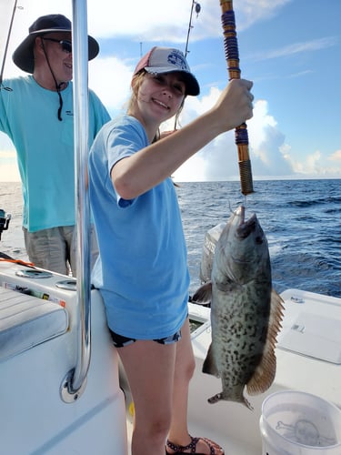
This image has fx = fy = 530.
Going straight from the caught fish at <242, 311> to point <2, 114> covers 1.44 m.
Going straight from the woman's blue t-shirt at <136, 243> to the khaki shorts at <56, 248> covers 0.97 m.
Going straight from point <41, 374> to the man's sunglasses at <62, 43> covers 1.48 m.
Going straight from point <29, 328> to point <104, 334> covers 0.30 m.
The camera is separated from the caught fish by 1.62 m.
